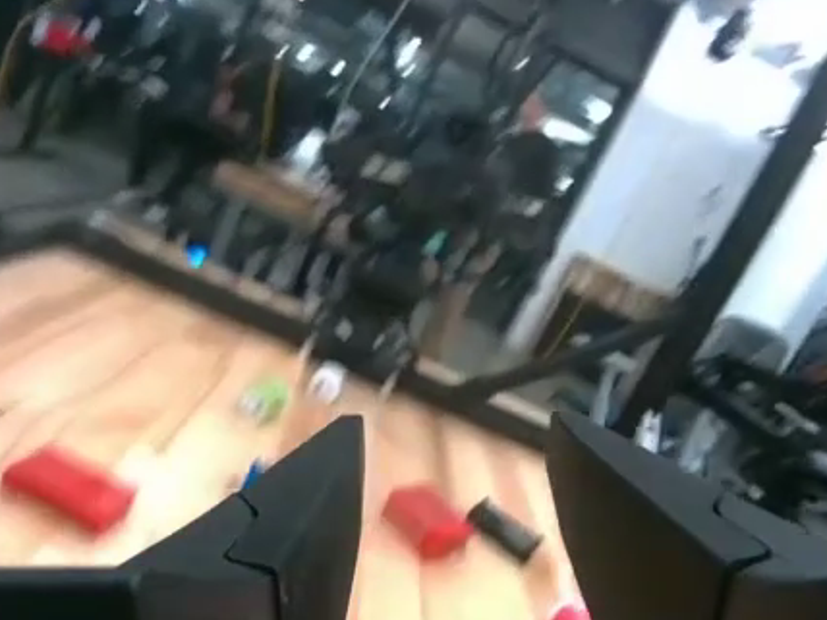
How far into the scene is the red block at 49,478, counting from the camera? roughly 357 mm
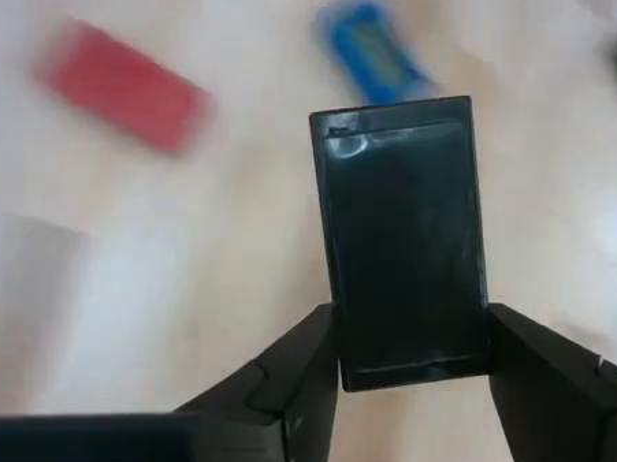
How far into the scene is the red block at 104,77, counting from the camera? roughly 202 mm
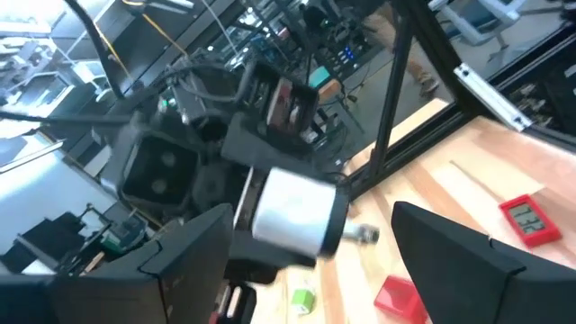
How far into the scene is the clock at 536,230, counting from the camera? roughly 321 mm
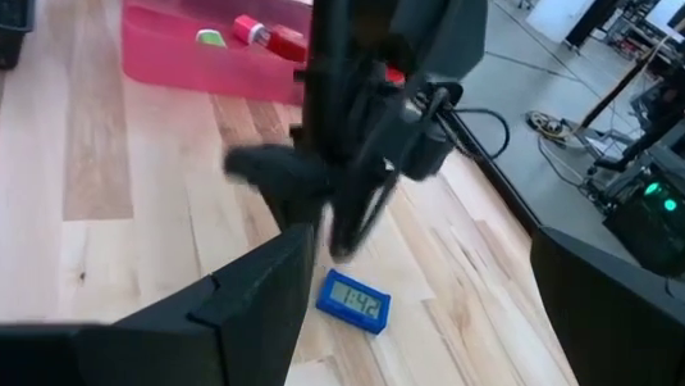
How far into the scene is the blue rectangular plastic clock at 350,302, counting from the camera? roughly 356 mm
